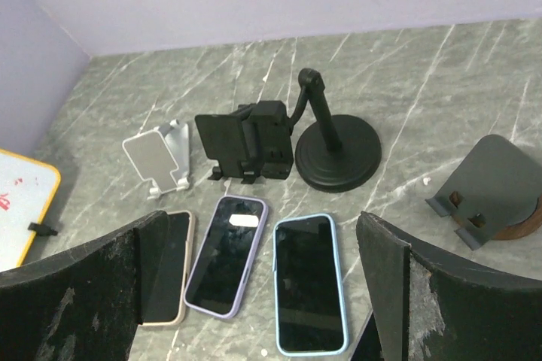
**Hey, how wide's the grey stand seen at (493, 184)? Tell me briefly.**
I'd put it at 9.7 centimetres.

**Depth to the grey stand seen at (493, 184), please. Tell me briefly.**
It's 29.5 centimetres away.

